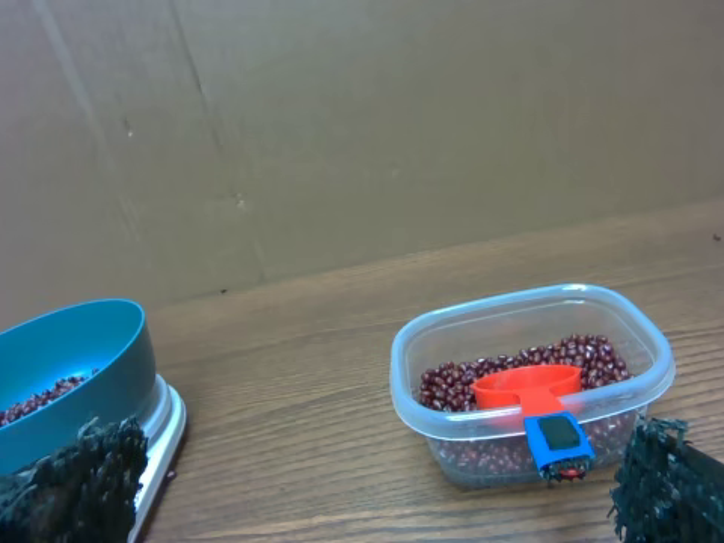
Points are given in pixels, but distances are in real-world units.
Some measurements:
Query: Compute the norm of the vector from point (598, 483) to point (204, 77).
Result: Best guess: 536 millimetres.
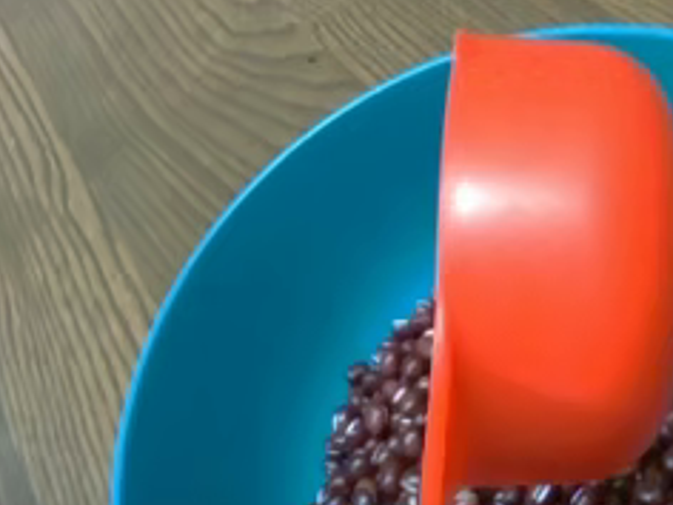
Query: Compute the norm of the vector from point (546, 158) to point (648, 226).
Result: Best guess: 14 millimetres.
